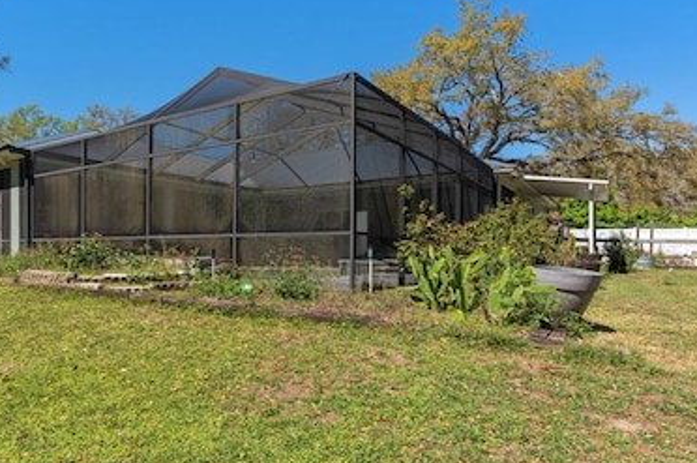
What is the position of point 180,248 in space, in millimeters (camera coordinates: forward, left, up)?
(9764, 3130, -312)

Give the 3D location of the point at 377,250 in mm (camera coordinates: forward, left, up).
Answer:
(9028, -411, -312)

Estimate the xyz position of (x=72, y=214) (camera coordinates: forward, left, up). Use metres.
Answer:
(11.61, 6.30, 0.39)

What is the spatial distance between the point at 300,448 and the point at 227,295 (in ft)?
15.7

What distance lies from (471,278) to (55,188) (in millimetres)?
10096

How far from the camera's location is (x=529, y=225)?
862cm

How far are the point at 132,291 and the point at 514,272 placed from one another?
5122 mm

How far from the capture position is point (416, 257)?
7.80 metres

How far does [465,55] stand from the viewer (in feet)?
84.0

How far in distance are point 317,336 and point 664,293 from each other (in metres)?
8.43

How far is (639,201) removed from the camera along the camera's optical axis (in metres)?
26.9

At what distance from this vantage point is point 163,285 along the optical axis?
8107mm

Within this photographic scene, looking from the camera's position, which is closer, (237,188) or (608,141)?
(237,188)

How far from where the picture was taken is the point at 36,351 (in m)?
4.37

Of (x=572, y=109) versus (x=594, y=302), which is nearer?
(x=594, y=302)

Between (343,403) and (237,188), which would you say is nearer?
(343,403)

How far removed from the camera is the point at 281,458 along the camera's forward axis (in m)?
2.71

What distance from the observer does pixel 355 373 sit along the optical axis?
4.09 m

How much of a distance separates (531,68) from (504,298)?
22.2 m

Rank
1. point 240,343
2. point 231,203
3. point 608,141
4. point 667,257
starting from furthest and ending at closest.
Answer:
point 608,141 → point 667,257 → point 231,203 → point 240,343

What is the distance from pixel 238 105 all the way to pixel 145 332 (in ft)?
17.3

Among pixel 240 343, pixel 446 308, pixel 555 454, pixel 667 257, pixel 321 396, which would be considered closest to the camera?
pixel 555 454

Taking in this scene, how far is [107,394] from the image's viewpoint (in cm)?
345
